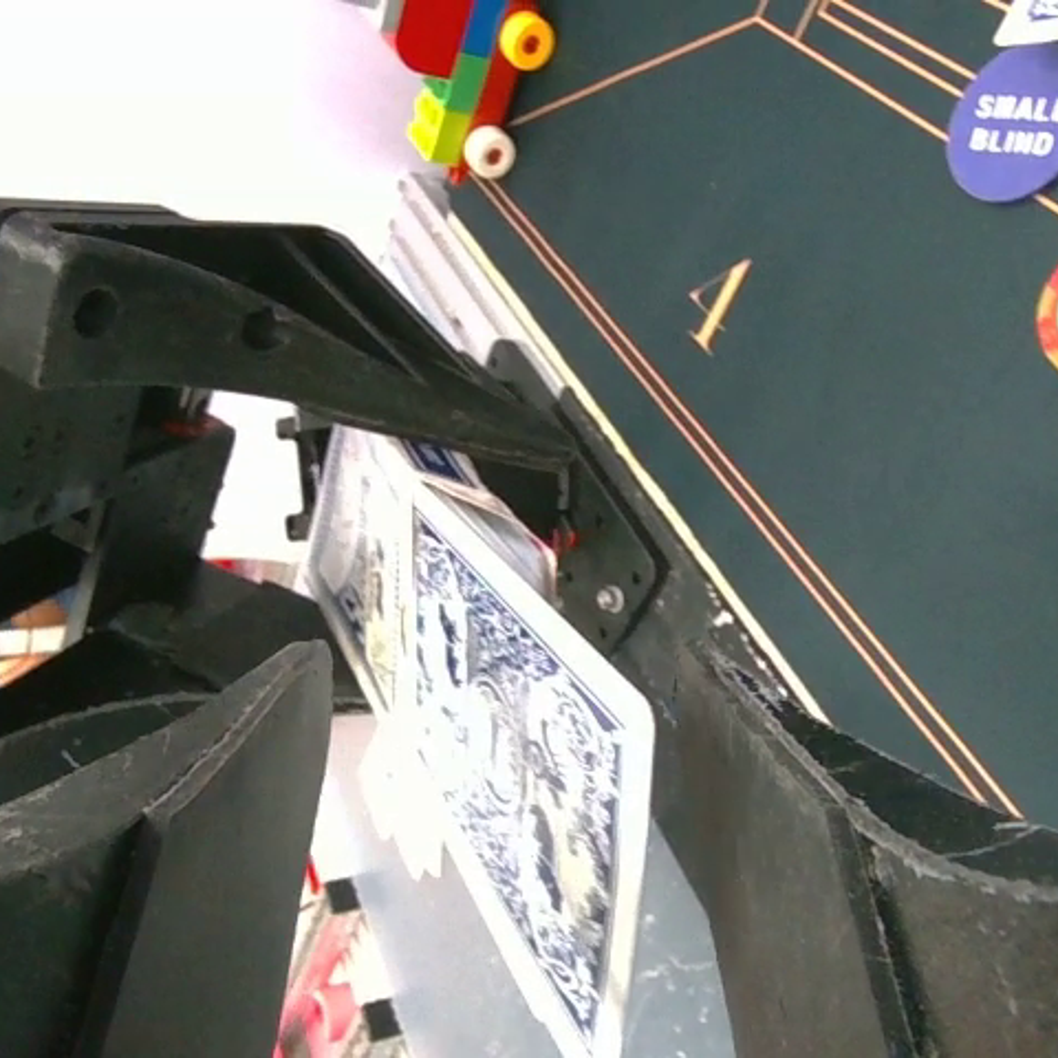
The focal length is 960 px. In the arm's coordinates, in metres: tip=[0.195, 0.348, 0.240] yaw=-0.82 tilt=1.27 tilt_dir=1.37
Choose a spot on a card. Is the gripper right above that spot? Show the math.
Card: at (510, 728)
Where the gripper would land: (492, 711)
Gap right in the image: about 0.008 m
Gap up in the image: about -0.002 m
Image right, in the arm's axes = (cos(yaw), sin(yaw)) = (cos(-0.82), sin(-0.82)) = (0.682, -0.731)
Image up, in the arm's axes = (-sin(yaw), cos(yaw)) = (0.731, 0.682)
Move = gap right * image right + gap up * image up = 0.008 * (0.682, -0.731) + (-0.002) * (0.731, 0.682) = (0.004, -0.007) m
Target = tip + move = (0.195, 0.348) + (0.004, -0.007) = (0.199, 0.341) m
Length of the move = sqrt(0.004^2 + (-0.007)^2) = 0.008 m
Lined up (within 0.02 m)? 0.008 < 0.02, so yes
